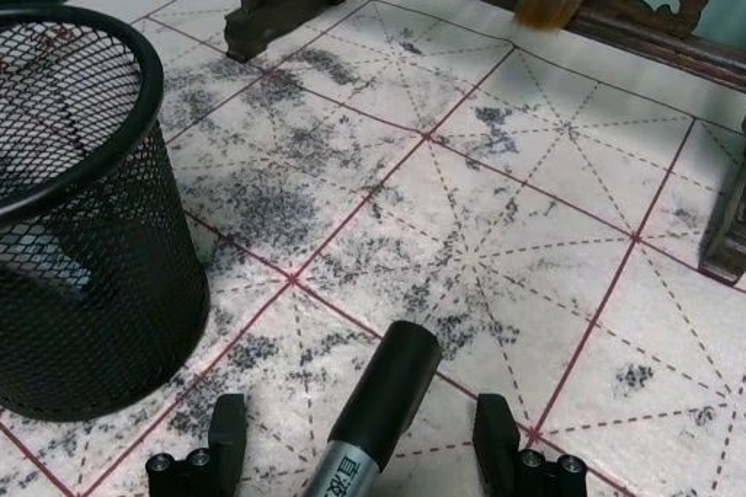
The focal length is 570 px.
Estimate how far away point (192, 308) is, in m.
0.198
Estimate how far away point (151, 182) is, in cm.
15.1
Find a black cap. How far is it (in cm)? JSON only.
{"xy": [381, 409], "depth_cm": 17.0}
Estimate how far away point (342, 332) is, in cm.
20.5
